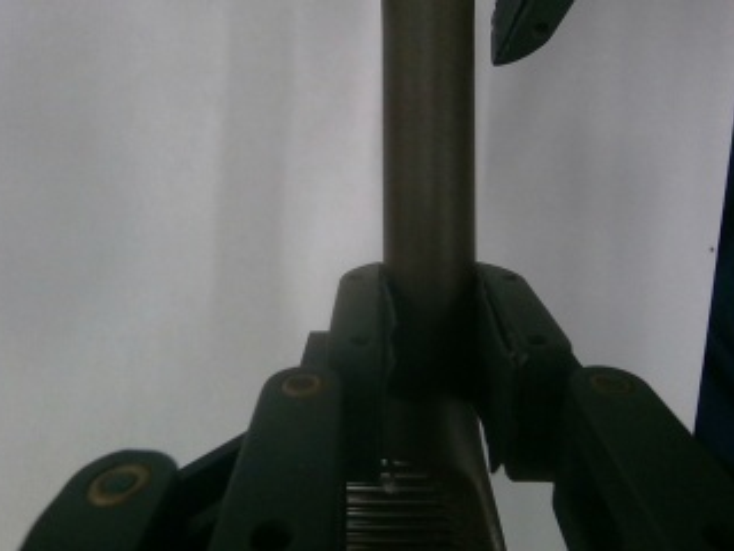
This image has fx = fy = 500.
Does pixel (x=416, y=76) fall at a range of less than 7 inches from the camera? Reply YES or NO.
YES.

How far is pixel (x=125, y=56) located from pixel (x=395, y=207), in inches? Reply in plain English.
The direct distance between pixel (x=125, y=56) and pixel (x=395, y=207) works out to 5.6 inches.

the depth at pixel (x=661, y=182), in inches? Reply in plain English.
The image puts pixel (x=661, y=182) at a depth of 7.1 inches.

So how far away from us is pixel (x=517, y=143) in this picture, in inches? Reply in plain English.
From the look of it, pixel (x=517, y=143) is 7.1 inches from the camera.

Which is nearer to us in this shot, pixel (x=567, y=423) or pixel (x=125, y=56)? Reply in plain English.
Looking at pixel (x=567, y=423) and pixel (x=125, y=56), what sits nearer the lens is pixel (x=567, y=423).

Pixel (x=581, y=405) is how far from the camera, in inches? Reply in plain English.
The estimated depth of pixel (x=581, y=405) from the camera is 2.5 inches.

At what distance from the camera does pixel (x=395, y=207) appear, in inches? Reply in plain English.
From the lens, pixel (x=395, y=207) is about 3.2 inches away.

